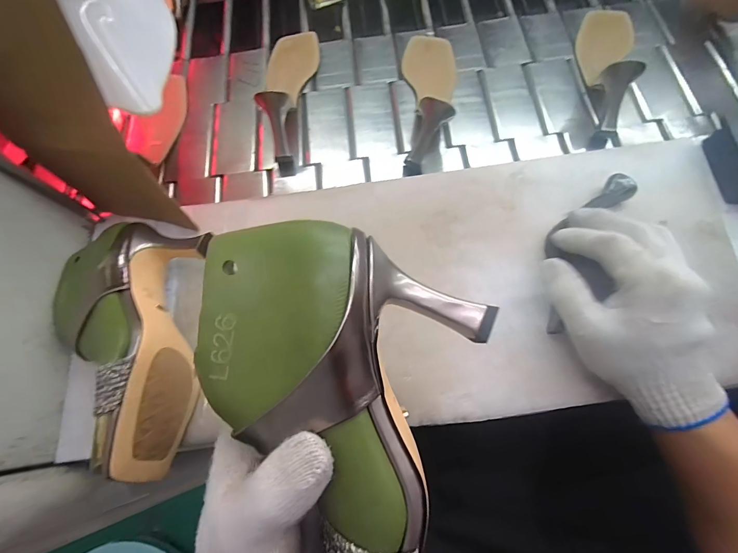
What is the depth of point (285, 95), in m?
0.440
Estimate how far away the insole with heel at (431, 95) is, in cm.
45.9
